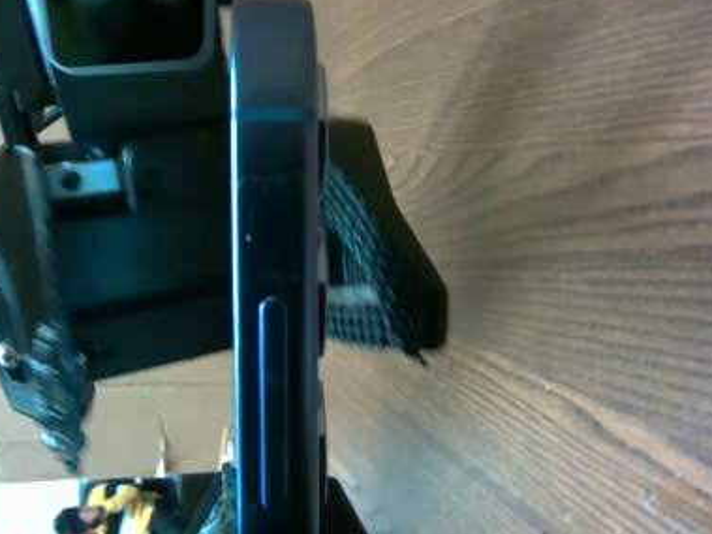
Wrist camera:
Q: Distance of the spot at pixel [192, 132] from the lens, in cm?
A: 17.2 cm.
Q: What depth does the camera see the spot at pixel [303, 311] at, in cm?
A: 6.3 cm.
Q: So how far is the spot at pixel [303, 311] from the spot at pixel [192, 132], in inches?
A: 4.9 in.
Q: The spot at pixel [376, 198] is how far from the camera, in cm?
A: 14.8 cm.
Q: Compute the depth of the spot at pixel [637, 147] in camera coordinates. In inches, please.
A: 10.9 in.
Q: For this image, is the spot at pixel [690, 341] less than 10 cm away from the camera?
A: No.
